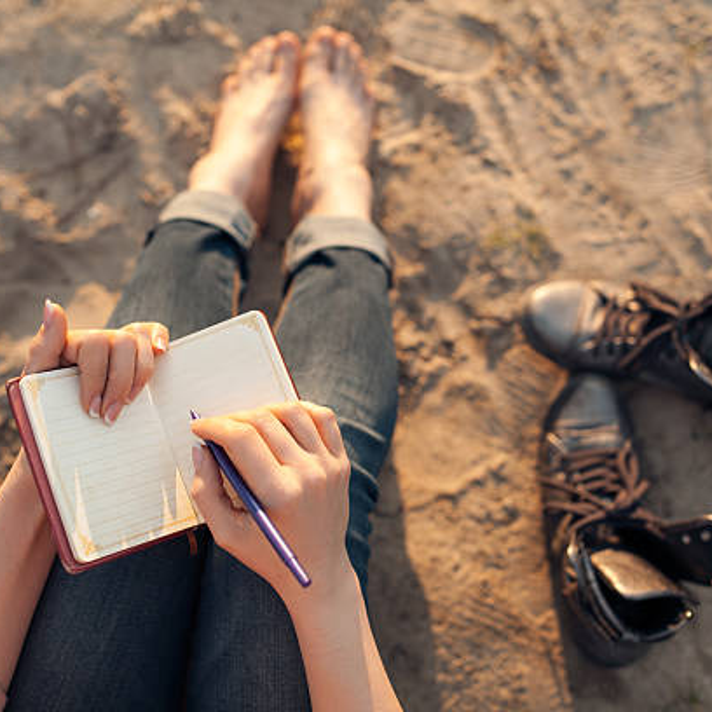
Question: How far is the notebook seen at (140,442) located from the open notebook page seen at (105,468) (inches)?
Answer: 1.1 in.

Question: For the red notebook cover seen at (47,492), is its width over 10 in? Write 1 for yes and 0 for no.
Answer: 0

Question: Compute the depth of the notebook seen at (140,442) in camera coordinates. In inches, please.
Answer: 19.5 in.

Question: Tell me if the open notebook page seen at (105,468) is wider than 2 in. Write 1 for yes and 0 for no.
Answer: 1

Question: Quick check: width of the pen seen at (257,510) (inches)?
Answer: 0.4 in.

